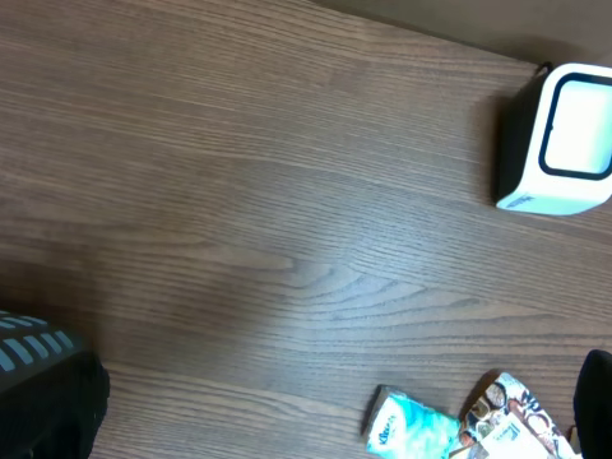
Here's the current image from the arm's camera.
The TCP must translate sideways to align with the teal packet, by 8.2 cm right.
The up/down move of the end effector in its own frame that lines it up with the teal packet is 24.6 cm down.
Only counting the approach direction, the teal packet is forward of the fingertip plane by 17.6 cm.
